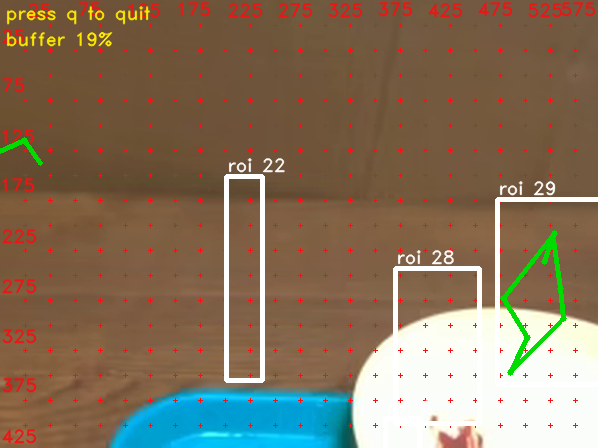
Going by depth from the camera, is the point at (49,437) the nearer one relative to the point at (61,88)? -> Yep.
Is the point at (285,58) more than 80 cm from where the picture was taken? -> Nope.
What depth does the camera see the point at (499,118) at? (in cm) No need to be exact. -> It's roughly 63 cm from the lens.
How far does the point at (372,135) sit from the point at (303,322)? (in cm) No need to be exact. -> ~21 cm
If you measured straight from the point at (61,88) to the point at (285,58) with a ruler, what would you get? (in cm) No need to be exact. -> About 17 cm, straight-line.
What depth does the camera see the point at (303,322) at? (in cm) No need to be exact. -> Close to 46 cm.
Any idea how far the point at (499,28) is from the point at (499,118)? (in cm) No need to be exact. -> Estimated: 7 cm.
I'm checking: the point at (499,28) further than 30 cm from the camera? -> Yep.
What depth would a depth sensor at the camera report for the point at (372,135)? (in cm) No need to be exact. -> 62 cm.
